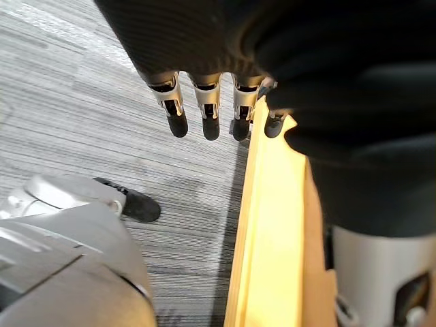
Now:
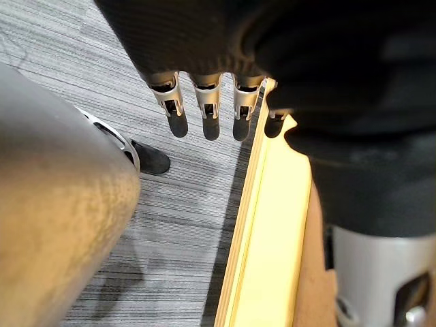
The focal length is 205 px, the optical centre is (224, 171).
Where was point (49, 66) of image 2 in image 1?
[39, 122]
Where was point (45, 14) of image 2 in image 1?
[38, 73]
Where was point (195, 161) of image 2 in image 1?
[187, 204]
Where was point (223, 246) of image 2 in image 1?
[220, 294]
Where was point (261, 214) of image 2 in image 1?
[258, 262]
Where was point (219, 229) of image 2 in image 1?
[215, 276]
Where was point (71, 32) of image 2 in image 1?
[63, 89]
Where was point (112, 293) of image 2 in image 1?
out of view
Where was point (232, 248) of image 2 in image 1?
[229, 301]
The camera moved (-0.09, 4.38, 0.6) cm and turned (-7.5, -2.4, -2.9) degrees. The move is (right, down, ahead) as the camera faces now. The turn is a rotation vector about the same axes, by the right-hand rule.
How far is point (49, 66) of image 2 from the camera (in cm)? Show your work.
Same point in image 1: (39, 122)
Lens distortion: small
With the camera's turn undone = (39, 122) rotated by (7.5, 2.4, 2.9) degrees = (50, 86)
Shift in y = 86 − 66 = 20 px
Pixels from centre = 86 − 171 = -85 px
Depth = (focal length × move down − pixels from centre × move ahead) / shift = (205 × 4.38 − (-85) × 0.6) / 20 = (897.9 − (-51)) / 20 = 948.9 / 20 = 47.4 cm
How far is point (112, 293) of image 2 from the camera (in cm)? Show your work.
Same point in image 1: out of view, so can't triangulate
Depth ≈ 51.2 cm
